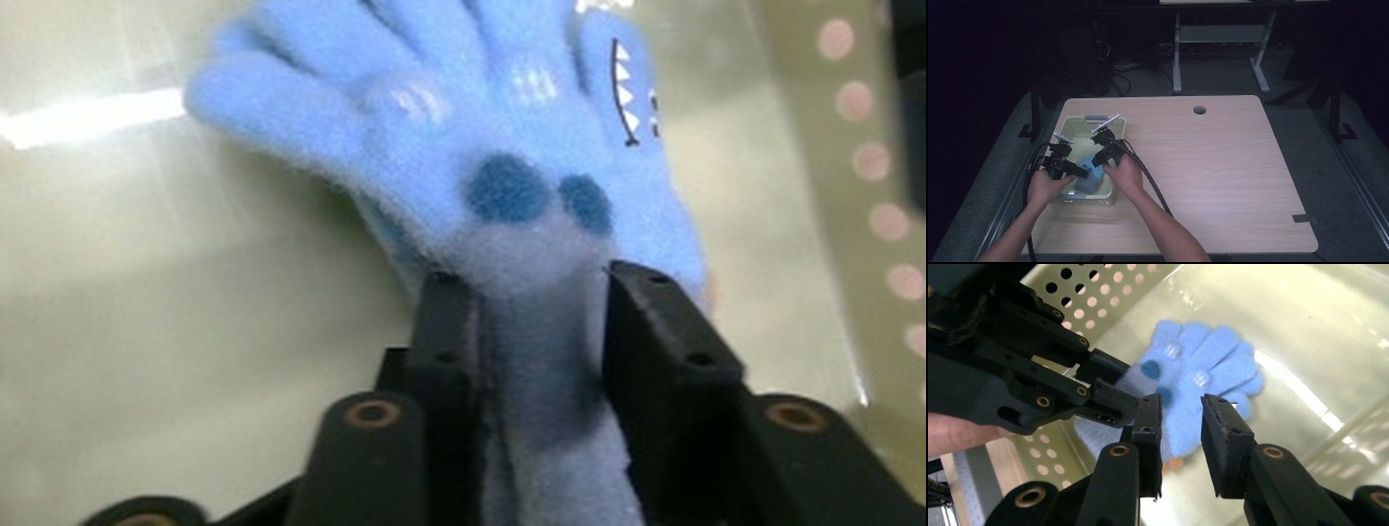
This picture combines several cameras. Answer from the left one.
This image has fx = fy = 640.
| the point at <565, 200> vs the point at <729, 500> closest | The point at <729, 500> |
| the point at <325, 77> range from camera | 11.7 cm |
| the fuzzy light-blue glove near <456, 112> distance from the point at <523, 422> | 5.3 cm |
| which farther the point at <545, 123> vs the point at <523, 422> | The point at <545, 123> |
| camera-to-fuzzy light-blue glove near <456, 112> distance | 10.9 cm |
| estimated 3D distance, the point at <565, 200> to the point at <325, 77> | 5.2 cm |
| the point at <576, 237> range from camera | 9.3 cm |
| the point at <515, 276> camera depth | 9.7 cm |
